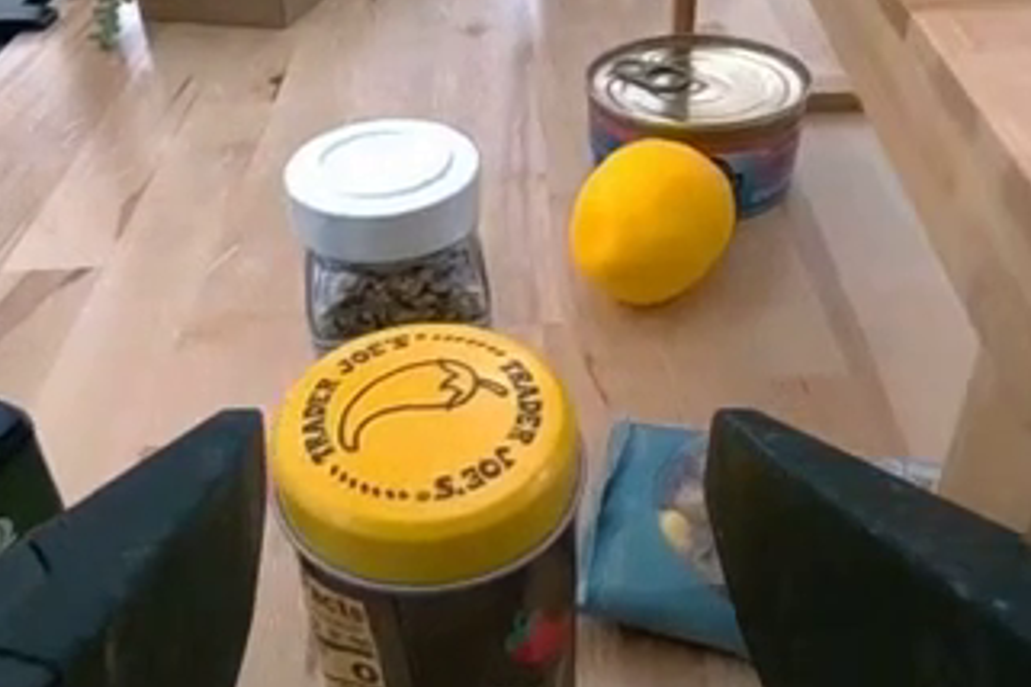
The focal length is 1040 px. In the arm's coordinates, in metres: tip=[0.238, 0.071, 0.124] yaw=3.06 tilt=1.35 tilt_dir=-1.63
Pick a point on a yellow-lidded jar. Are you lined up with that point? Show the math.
Yellow-lidded jar: at (419, 579)
Going straight down, the gripper lands: below the image
Error right in the image ≈ -0.012 m
Error up in the image ≈ 0.023 m
Image right, in the arm's axes = (cos(yaw), sin(yaw)) = (cos(3.06), sin(3.06)) = (-0.997, 0.082)
Image up, in the arm's axes = (-sin(yaw), cos(yaw)) = (-0.082, -0.997)
Move = error right × image right + error up × image up = -0.012 × (-0.997, 0.082) + 0.023 × (-0.082, -0.997) = (0.010, -0.024) m
New position = tip + move = (0.238, 0.071) + (0.010, -0.024) = (0.248, 0.047) m
Distance to move = √(0.010² + (-0.024)²) = 0.026 m
Lined up (within 0.02 m)? 0.026 ≥ 0.02, so no
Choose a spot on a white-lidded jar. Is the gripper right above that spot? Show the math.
White-lidded jar: at (383, 223)
Going straight down, the gripper lands: below the image
Error right in the image ≈ -0.017 m
Error up in the image ≈ 0.113 m
Image right, in the arm's axes = (cos(yaw), sin(yaw)) = (cos(3.06), sin(3.06)) = (-0.997, 0.082)
Image up, in the arm's axes = (-sin(yaw), cos(yaw)) = (-0.082, -0.997)
Move = error right × image right + error up × image up = -0.017 × (-0.997, 0.082) + 0.113 × (-0.082, -0.997) = (0.008, -0.114) m
New position = tip + move = (0.238, 0.071) + (0.008, -0.114) = (0.246, -0.043) m
Distance to move = √(0.008² + (-0.114)²) = 0.114 m
Lined up (within 0.02 m)? 0.114 ≥ 0.02, so no
